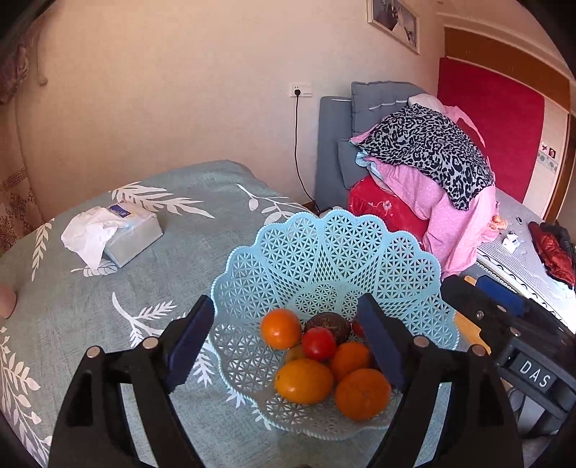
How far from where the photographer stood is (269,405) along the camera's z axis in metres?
0.121

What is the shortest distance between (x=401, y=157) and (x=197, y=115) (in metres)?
1.111

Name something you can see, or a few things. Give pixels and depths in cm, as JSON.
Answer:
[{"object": "pale blue lattice plastic basket", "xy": [326, 252], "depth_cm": 24.9}, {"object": "pale blue tissue box", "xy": [133, 238], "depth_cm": 26.2}, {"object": "round red tomato", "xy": [319, 344], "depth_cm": 15.6}, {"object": "dark wrinkled purple fruit", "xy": [328, 324], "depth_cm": 18.2}]

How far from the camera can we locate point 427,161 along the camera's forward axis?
3.024 ft

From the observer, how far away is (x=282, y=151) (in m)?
1.310

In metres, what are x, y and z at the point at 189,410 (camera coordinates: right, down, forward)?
(-0.083, 0.150, 0.135)

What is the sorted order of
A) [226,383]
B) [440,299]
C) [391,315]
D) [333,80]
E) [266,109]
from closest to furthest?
[226,383]
[440,299]
[391,315]
[266,109]
[333,80]

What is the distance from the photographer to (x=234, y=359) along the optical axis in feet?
0.491

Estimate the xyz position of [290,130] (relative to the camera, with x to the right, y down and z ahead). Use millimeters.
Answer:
(34, -667, 1266)

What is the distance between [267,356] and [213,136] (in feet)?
3.594

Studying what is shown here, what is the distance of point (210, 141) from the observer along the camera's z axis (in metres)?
1.008

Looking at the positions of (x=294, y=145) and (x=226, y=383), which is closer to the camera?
(x=226, y=383)

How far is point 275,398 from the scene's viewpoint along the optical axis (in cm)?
13.0

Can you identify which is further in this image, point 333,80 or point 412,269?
point 333,80

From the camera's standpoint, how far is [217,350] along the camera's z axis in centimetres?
14.5

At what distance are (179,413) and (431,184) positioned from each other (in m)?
1.216

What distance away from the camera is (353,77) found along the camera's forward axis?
1287 mm

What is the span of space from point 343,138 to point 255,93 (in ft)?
2.157
